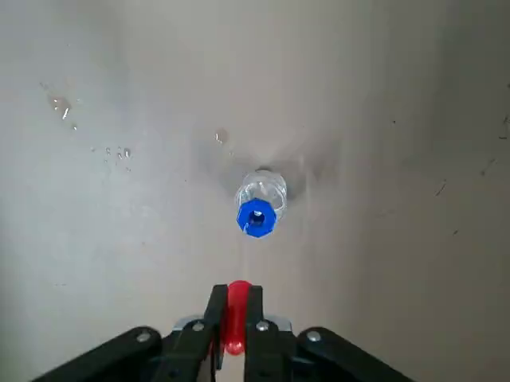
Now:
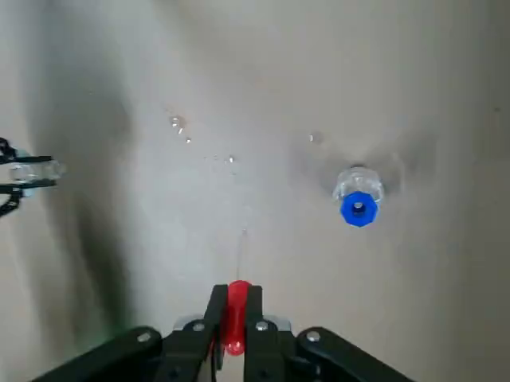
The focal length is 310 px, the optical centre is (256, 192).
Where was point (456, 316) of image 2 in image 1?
[352, 321]
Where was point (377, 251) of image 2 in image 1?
[281, 259]
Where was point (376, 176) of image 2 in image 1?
[280, 181]
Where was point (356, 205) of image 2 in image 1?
[255, 213]
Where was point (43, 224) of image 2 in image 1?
out of view
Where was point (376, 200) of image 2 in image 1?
[276, 208]
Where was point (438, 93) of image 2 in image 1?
[343, 100]
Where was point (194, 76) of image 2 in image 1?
[80, 51]
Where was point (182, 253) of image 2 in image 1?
[66, 260]
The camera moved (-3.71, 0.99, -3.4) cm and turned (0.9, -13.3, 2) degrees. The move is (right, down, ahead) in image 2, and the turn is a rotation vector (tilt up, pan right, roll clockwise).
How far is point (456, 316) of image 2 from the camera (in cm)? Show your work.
Match in image 1: (352, 321)
Lens distortion: small
With the camera's turn undone = (352, 321) rotated by (-0.9, 13.3, -2) degrees = (445, 336)
Disparity in y = 336 - 316 = 20 px
Pixels from centre = 336 - 192 = 144 px
Depth = (focal length × move down - pixels from centre × move ahead) / disparity = (310 × 0.99 - 144 × (-3.4)) / 20 = (306.9 - (-489.6)) / 20 = 796.5 / 20 = 39.8 cm
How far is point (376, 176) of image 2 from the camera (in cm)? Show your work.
Match in image 1: (280, 181)
Lens distortion: small
With the camera's turn undone = (280, 181) rotated by (-0.9, 13.3, -2) degrees = (355, 183)
Disparity in x = 355 - 376 = -21 px
Pixels from centre = 355 - 256 = 99 px
Depth = (focal length × move right - pixels from centre × move ahead) / disparity = (310 × (-3.71) - 99 × (-3.4)) / (-21) = (-1150.1 - (-336.6)) / (-21) = -813.5 / (-21) = 38.7 cm
